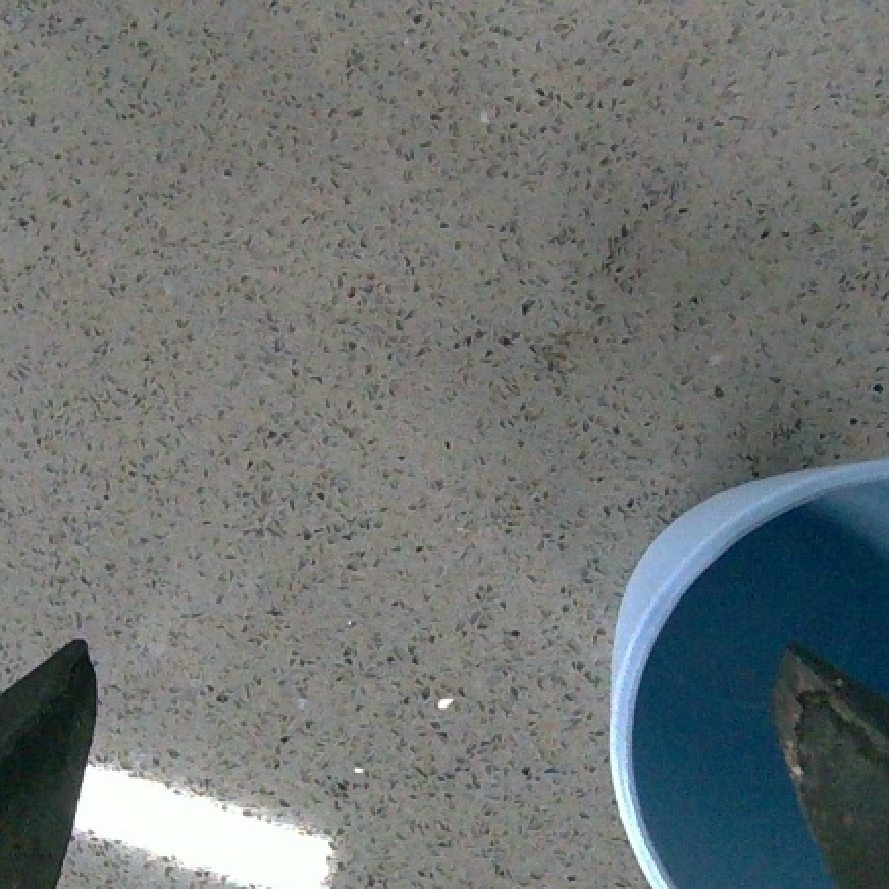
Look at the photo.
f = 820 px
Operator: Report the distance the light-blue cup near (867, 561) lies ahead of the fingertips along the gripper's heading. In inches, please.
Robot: Approx. 3.2in
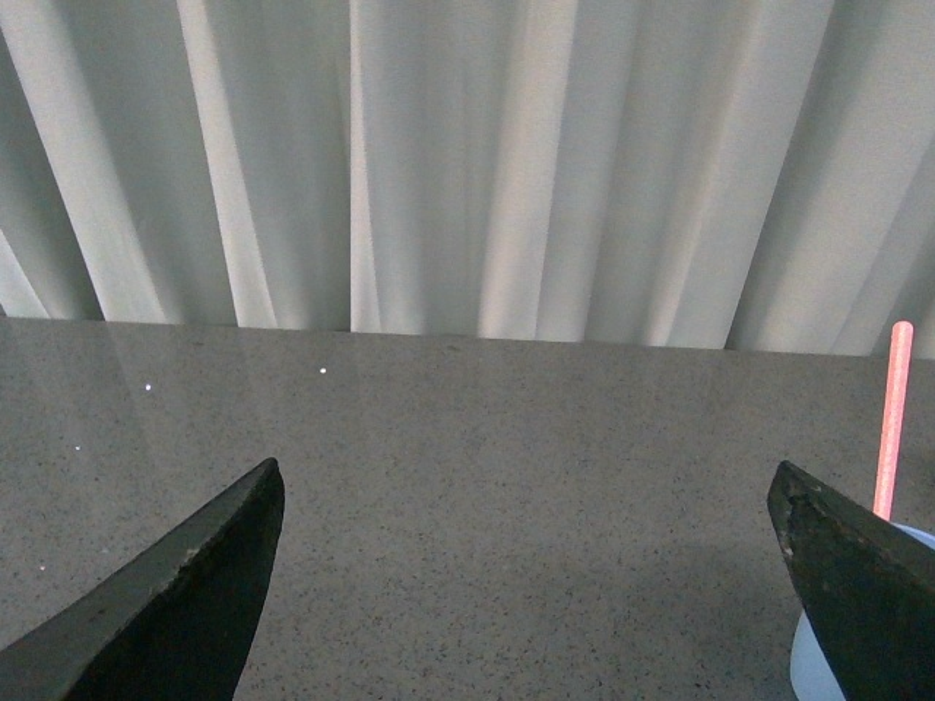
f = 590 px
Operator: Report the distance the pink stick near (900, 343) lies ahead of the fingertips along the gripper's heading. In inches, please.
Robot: Approx. 7.1in
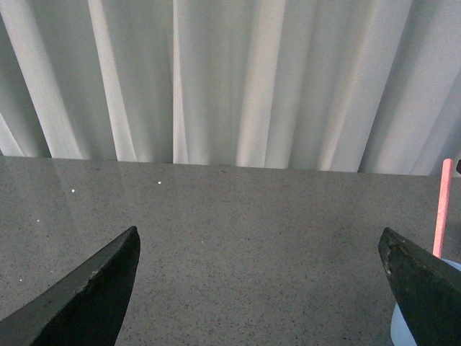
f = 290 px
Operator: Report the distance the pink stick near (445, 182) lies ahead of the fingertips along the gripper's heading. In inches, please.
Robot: Approx. 8.6in
